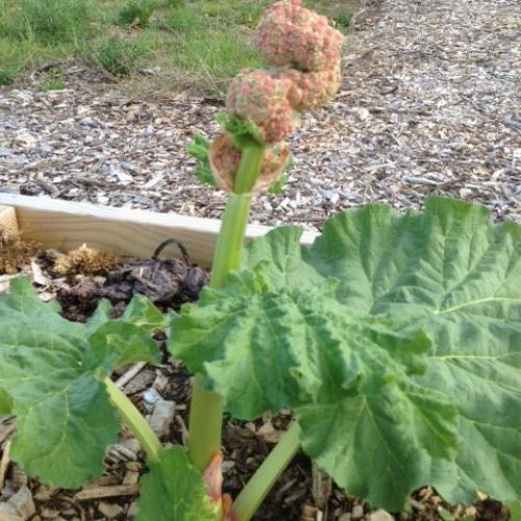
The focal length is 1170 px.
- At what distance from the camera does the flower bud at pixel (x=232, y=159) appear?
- 43.1 in
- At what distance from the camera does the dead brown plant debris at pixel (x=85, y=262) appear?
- 66.4 in
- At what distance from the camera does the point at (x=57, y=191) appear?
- 80.6 in
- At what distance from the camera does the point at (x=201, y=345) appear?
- 41.1 in
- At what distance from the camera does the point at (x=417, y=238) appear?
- 50.5 in
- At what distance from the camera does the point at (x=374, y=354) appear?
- 40.3 in
